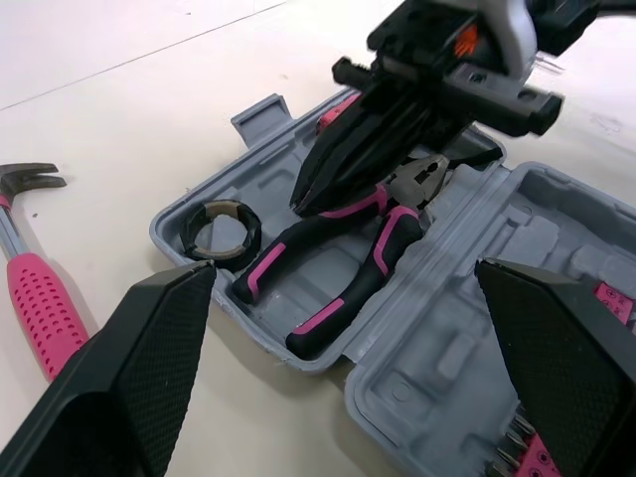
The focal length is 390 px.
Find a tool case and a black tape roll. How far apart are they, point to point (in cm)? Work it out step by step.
Tool case: at (429, 390), depth: about 16.6 cm
Black tape roll: at (239, 257), depth: about 20.5 cm
Gap across the image: about 10.4 cm
Depth gap = 20.5 - 16.6 = 3.9 cm
Distance = sqrt(gap across the image^2 + depth gap^2) = sqrt(10.4^2 + 3.9^2) = 11.1 cm
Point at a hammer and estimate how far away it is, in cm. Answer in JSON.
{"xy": [50, 318], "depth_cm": 17.9}
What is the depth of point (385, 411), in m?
0.155
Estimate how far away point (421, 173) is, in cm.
23.7
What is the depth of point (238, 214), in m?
0.223
